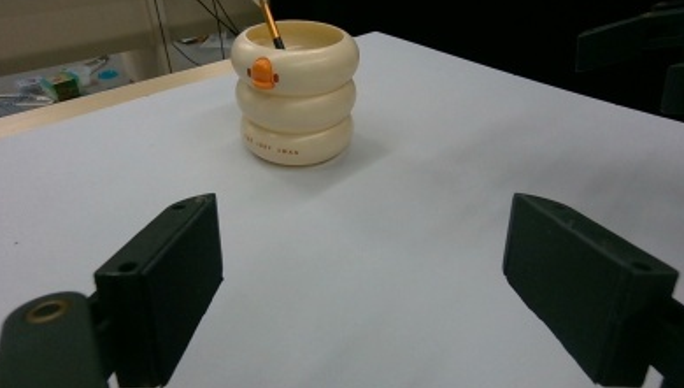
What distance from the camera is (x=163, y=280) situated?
6.9 centimetres

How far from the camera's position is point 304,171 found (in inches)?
12.58

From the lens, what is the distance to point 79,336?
0.053 m

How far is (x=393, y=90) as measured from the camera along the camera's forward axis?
46.6 cm

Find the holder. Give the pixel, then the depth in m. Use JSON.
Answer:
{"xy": [297, 95], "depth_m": 0.281}

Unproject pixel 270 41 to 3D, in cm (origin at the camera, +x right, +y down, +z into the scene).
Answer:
(-6.3, -13.4, 33.1)

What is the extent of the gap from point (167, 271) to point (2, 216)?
0.883 feet

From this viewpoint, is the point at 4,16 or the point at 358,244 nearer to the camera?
the point at 358,244

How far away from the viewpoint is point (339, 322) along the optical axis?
21.0cm

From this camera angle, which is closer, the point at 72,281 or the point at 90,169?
the point at 72,281

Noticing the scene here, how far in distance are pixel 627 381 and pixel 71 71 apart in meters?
2.464

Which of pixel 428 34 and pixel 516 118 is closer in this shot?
pixel 516 118

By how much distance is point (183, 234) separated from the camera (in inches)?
2.99

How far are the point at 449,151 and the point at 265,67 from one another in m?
0.189

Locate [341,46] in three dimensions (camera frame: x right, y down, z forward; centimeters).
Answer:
(-0.1, -11.0, 28.3)

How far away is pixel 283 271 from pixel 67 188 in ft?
0.602

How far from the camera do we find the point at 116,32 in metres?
1.481

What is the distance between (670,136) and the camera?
1.330 feet
